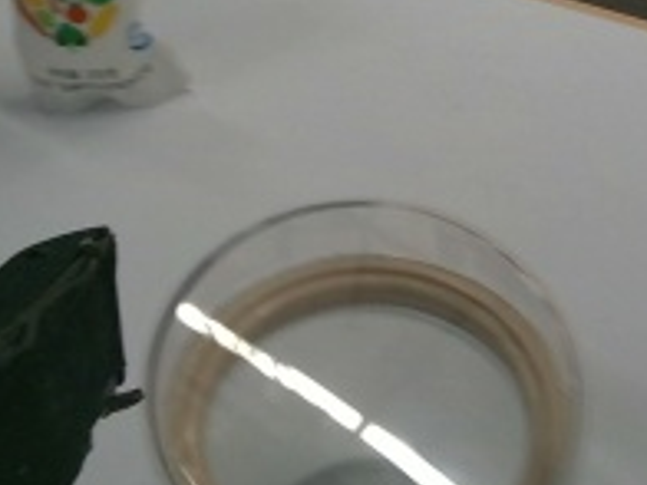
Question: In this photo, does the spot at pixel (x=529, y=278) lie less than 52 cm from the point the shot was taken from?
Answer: Yep.

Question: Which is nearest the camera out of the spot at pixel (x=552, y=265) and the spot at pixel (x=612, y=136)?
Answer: The spot at pixel (x=552, y=265).

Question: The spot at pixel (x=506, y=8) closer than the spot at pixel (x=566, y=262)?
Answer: Nope.

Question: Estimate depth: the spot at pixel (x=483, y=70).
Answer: ~38.7 cm.

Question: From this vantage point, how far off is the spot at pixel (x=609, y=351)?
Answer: ~25.2 cm.

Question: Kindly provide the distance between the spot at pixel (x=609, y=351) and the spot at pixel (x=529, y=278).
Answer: ~4.2 cm.

